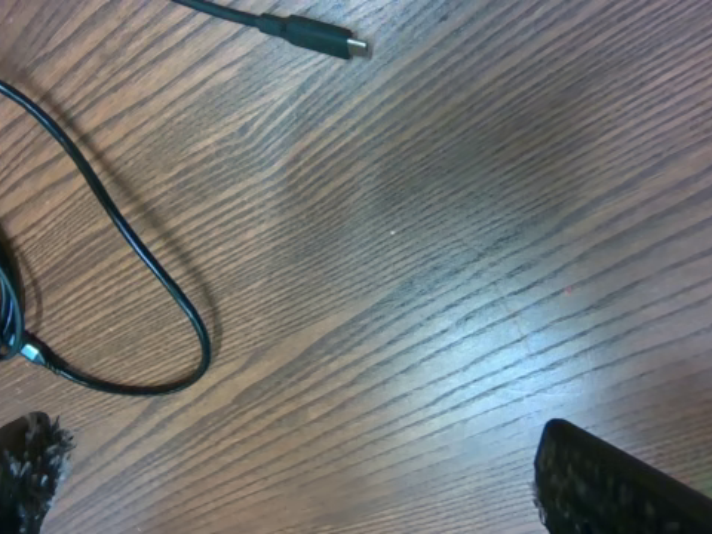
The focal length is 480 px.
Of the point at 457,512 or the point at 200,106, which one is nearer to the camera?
the point at 200,106

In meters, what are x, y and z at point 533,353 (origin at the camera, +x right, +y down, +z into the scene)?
(0.076, 0.038, 0.217)

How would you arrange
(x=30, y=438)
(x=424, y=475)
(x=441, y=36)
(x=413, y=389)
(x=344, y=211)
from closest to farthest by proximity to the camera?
(x=30, y=438) → (x=441, y=36) → (x=344, y=211) → (x=413, y=389) → (x=424, y=475)

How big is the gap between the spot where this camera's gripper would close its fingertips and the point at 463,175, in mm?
128

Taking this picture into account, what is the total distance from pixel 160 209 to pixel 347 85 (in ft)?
0.330

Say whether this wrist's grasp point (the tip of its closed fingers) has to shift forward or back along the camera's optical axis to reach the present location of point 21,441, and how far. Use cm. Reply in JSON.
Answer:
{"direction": "back", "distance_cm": 1.9}

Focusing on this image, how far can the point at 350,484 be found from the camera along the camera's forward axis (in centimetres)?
26.5

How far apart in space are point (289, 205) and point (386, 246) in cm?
4.4

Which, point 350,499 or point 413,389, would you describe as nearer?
point 413,389

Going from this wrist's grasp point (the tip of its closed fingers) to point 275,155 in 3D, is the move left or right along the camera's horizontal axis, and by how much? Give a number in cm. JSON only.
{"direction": "left", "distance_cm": 2.3}

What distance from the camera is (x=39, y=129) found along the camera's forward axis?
0.203m

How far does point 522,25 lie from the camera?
0.546 ft

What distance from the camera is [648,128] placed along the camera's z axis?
6.88 inches

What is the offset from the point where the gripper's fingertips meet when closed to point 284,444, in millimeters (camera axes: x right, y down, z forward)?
(-30, 62, 166)

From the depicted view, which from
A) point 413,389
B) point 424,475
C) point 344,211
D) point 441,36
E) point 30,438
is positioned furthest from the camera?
point 424,475

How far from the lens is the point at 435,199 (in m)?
0.194

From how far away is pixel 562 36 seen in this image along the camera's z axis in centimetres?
16.6

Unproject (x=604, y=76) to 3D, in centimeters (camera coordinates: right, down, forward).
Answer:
(8.3, -6.4, 17.0)

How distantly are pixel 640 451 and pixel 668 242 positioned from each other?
0.332 feet

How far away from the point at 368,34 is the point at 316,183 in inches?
2.30

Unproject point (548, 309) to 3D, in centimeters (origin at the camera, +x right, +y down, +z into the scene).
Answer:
(7.8, 1.7, 20.7)

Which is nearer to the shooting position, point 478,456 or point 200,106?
point 200,106

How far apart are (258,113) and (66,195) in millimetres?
106

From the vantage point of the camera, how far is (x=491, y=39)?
0.169m

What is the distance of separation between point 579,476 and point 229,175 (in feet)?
0.543

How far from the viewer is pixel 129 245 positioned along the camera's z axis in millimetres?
215

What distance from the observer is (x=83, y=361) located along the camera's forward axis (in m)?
0.257
